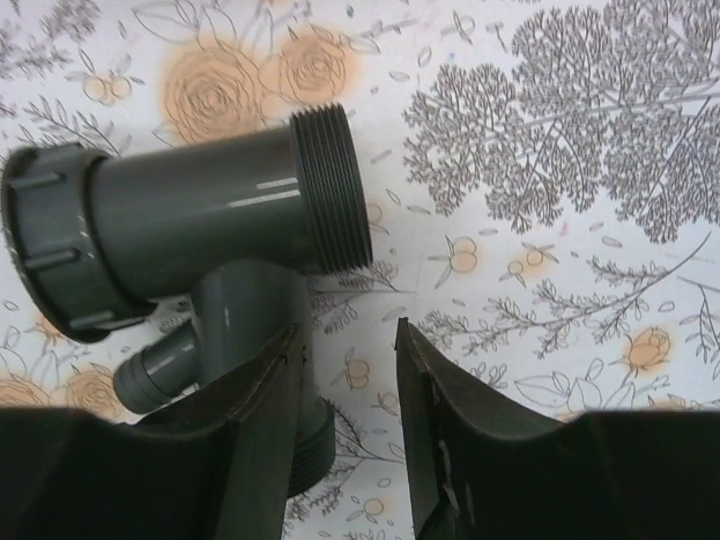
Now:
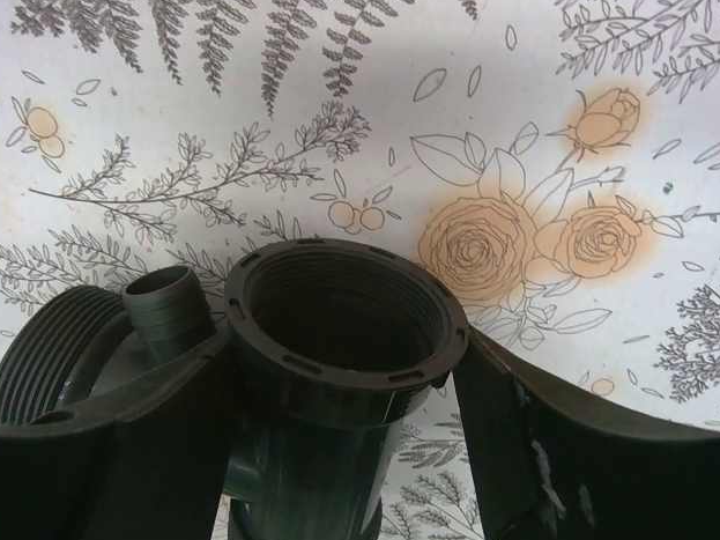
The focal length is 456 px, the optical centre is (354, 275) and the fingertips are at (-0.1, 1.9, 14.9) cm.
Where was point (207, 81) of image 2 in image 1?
out of view
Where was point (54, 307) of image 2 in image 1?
out of view
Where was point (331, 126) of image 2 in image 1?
[67, 12]
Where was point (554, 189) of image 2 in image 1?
[259, 30]
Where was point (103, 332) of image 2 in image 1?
out of view
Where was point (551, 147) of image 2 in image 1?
out of view
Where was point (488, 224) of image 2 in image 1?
[216, 73]
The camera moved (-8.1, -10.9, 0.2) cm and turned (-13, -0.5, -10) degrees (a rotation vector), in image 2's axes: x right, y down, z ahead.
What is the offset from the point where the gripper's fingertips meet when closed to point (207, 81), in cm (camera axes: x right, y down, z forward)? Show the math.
Match in image 1: out of view, so can't triangulate
Depth ~ 14.2 cm
Right of the camera = (x - centre x) * depth / focal length = (207 - 354) * 14.2 / 456 = -4.6 cm
Down from the camera = (y - centre y) * depth / focal length = (81 - 275) * 14.2 / 456 = -6.0 cm
Offset = (right, down, depth) - fingertips = (-4.6, -6.0, 14.2) - (-0.1, 1.9, 14.9) = (-4.5, -7.9, -0.7) cm
Is that point where the fingertips would close? no
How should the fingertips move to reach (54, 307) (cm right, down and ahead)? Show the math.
Match in image 1: out of view, so can't triangulate
Depth ~ 14.0 cm
Right of the camera = (x - centre x) * depth / focal length = (54 - 354) * 14.0 / 456 = -9.2 cm
Down from the camera = (y - centre y) * depth / focal length = (307 - 275) * 14.0 / 456 = 1.0 cm
Offset = (right, down, depth) - fingertips = (-9.2, 1.0, 14.0) - (-0.1, 1.9, 14.9) = (-9.1, -0.9, -0.9) cm
Is that point where the fingertips would close? no
